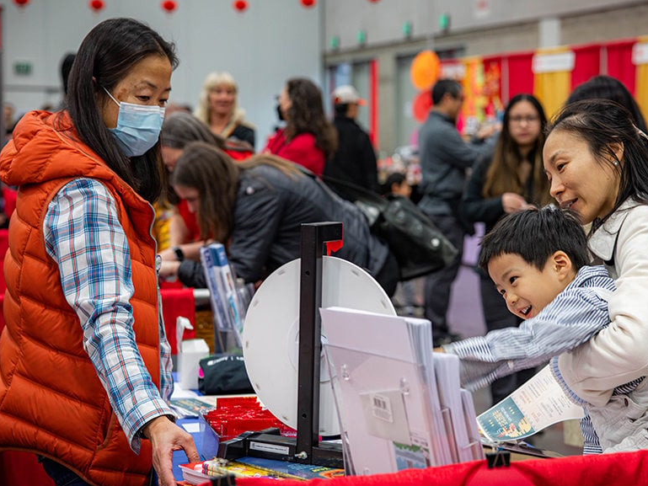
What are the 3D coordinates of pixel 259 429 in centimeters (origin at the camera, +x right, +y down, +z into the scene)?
(-12, 36, 178)

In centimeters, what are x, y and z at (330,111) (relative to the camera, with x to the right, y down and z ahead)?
(13, -251, 1742)

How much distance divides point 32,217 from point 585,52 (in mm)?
10489

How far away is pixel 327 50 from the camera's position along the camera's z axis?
17361mm

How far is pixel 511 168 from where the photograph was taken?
385cm

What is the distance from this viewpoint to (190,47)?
16359 millimetres

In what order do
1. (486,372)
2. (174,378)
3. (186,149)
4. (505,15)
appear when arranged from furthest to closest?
(505,15) → (186,149) → (174,378) → (486,372)

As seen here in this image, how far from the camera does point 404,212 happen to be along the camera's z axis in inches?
145

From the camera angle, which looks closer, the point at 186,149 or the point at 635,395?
the point at 635,395

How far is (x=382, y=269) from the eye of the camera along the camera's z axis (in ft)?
11.6

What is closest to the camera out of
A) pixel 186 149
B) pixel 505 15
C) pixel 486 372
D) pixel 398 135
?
pixel 486 372

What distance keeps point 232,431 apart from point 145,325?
0.35m

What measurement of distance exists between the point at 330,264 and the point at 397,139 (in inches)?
544

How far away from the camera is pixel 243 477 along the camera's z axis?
1.17 m

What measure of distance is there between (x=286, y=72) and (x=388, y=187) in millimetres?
9733

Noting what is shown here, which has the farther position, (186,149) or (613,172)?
(186,149)

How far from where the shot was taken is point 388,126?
602 inches

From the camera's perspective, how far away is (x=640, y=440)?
1.42m

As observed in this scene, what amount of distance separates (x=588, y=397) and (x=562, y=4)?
35.9 ft

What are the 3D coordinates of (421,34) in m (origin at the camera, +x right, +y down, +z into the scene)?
(1.55, -3.30, 14.42)

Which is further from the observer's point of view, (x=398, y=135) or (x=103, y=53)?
(x=398, y=135)

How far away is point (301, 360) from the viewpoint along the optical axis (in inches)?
59.9

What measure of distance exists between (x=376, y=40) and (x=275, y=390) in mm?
14526
